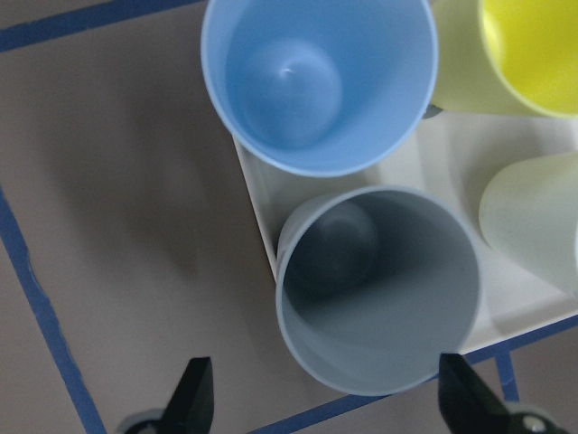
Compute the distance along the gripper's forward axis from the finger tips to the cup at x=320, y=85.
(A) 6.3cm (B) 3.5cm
A
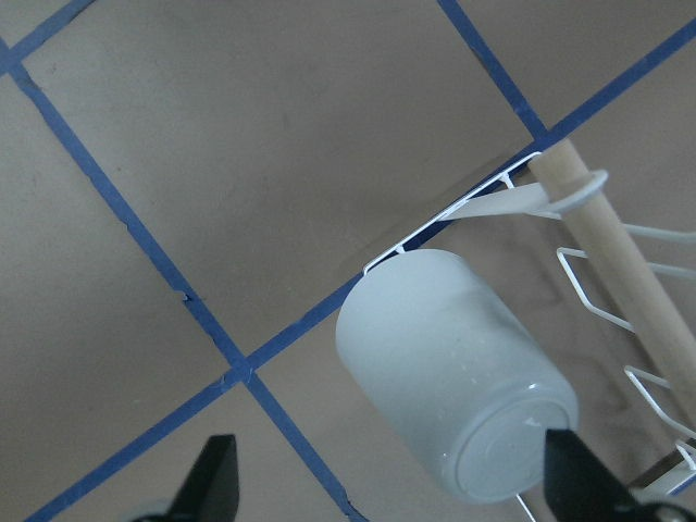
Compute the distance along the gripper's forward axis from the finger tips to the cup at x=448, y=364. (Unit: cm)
1.5cm
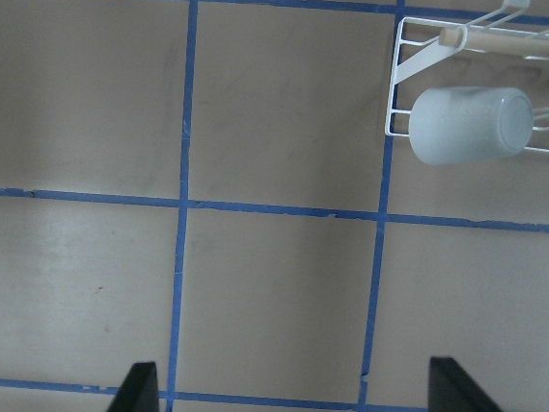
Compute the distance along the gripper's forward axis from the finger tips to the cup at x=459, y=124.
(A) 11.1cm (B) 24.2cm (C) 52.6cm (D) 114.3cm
B
